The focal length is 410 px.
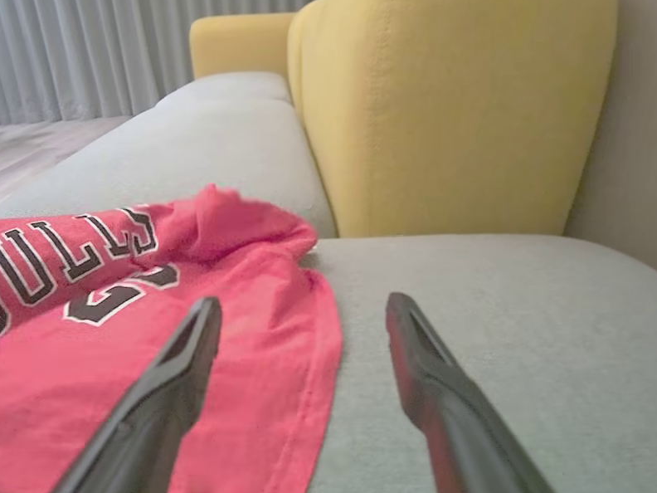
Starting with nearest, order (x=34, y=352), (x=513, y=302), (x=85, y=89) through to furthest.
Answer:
(x=34, y=352) < (x=513, y=302) < (x=85, y=89)

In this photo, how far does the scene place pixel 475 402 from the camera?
0.244ft

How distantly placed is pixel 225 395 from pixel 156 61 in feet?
12.387

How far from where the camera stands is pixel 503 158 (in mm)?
523

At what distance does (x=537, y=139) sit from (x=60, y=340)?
1.758ft

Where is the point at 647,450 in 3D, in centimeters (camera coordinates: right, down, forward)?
(16.1, 10.2, 20.5)

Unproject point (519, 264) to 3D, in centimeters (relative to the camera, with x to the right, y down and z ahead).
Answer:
(17.4, 1.7, 38.6)

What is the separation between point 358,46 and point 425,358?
1.617ft

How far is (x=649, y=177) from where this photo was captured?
19.08 inches

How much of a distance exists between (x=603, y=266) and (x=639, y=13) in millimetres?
310

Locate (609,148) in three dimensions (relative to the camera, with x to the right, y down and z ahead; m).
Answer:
(0.346, -0.120, 0.533)

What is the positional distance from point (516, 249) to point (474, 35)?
0.234 meters

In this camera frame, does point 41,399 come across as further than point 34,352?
No

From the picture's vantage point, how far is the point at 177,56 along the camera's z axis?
3368 millimetres

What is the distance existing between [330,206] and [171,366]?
2.100ft

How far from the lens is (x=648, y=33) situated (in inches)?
18.85

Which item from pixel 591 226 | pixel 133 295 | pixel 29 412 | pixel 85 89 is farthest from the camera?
pixel 85 89

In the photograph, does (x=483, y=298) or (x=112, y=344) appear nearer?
(x=112, y=344)

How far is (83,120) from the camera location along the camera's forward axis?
3.304 meters

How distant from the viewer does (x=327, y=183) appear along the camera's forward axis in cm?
75.7

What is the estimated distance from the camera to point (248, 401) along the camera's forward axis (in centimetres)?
21.1

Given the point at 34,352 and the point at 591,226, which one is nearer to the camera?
the point at 34,352

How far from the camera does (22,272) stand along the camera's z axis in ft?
0.833
